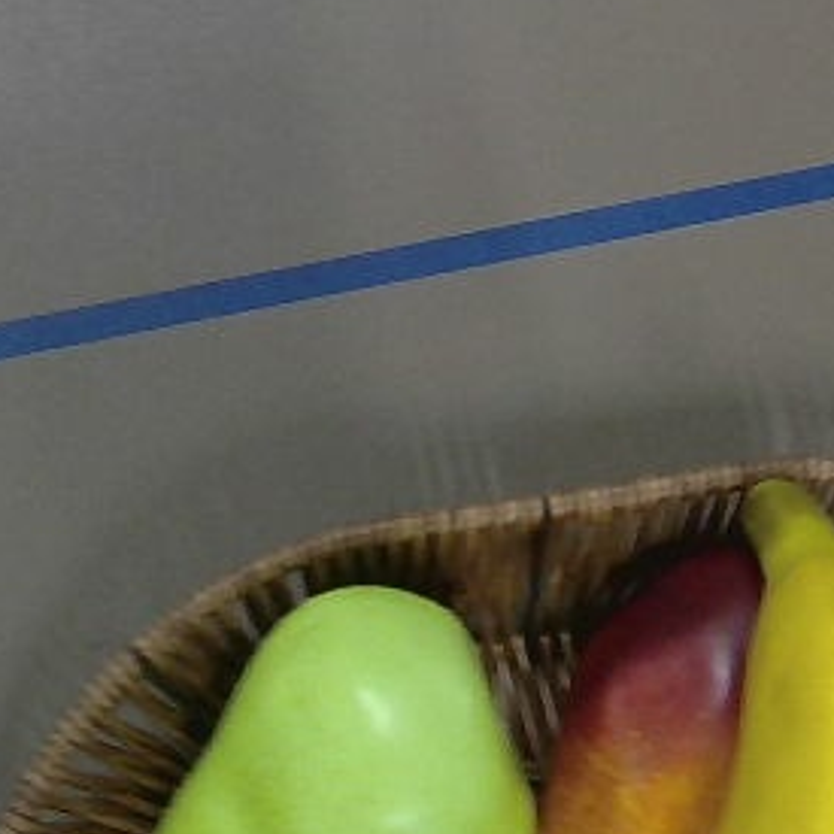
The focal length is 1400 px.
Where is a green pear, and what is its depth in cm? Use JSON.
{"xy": [356, 790], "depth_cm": 28.9}
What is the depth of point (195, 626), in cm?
32.5
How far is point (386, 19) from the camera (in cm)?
41.1
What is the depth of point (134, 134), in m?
0.398
